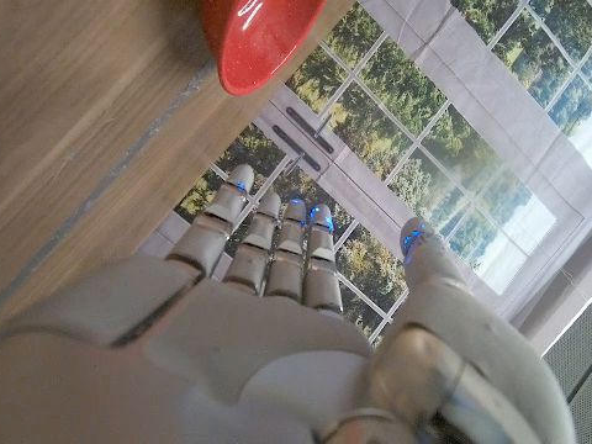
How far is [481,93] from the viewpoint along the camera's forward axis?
59.1 centimetres

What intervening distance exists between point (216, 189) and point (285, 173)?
14.3 cm

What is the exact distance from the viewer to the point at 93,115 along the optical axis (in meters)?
0.252

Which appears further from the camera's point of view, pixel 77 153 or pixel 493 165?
pixel 493 165

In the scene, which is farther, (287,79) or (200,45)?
(287,79)

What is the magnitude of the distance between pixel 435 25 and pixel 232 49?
54.3 centimetres

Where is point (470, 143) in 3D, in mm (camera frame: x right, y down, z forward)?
(406, -168, 597)

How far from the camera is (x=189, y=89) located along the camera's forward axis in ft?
1.084

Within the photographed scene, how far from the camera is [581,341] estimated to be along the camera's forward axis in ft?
3.246

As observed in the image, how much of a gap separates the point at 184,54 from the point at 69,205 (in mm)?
182

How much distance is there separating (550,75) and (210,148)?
77.9cm

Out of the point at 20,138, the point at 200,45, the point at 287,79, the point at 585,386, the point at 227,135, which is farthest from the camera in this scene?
the point at 585,386

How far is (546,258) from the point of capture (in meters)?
0.609

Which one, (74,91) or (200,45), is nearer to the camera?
(74,91)

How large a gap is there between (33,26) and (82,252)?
11.94 inches

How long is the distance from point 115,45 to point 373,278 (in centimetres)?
55.3

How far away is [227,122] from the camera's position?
487 millimetres

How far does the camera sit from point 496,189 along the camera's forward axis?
1.974 ft

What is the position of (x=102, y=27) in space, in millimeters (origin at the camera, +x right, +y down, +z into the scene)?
(-124, -117, 203)

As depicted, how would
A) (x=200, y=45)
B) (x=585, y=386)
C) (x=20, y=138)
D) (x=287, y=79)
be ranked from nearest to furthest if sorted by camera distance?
(x=20, y=138), (x=200, y=45), (x=287, y=79), (x=585, y=386)

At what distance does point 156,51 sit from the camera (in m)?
0.253

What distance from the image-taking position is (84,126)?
253 millimetres

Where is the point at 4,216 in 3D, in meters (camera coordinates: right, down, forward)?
(-0.230, -0.003, 0.255)
